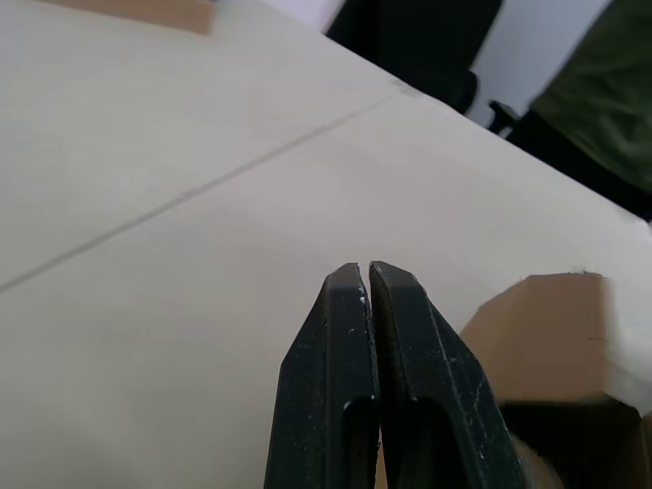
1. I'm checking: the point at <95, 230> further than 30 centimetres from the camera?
No
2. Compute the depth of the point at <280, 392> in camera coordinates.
Somewhere near 6.0 centimetres.
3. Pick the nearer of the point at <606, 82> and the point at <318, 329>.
The closer one is the point at <318, 329>.
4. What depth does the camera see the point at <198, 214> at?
Depth: 23.4 centimetres.
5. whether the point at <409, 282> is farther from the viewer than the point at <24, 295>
No
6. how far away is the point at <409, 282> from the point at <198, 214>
Around 18.2 centimetres, point to point.
